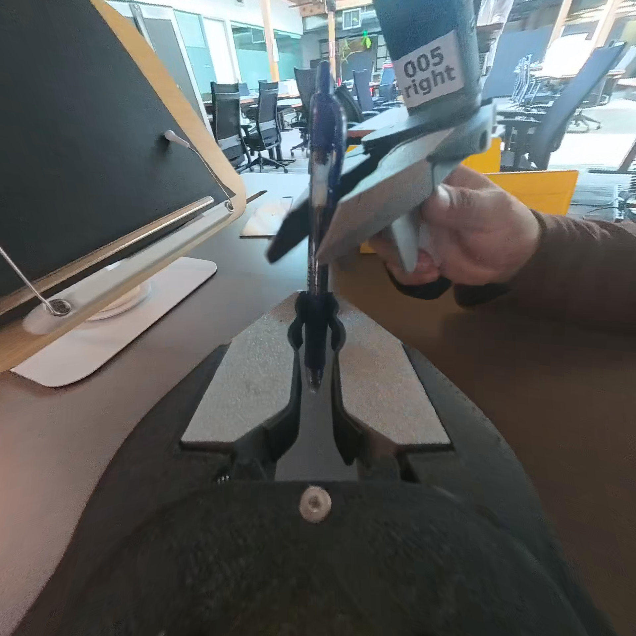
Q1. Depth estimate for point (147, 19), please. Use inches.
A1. 25.0 inches or so.

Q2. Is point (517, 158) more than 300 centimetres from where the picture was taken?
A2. No

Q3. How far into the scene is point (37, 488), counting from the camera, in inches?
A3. Point (37, 488) sits about 7.0 inches away.

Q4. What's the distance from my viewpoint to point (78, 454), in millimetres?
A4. Close to 192 millimetres.

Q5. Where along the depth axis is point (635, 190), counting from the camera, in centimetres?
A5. The depth is 198.4 centimetres.

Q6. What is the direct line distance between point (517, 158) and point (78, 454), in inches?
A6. Estimated: 86.9 inches.

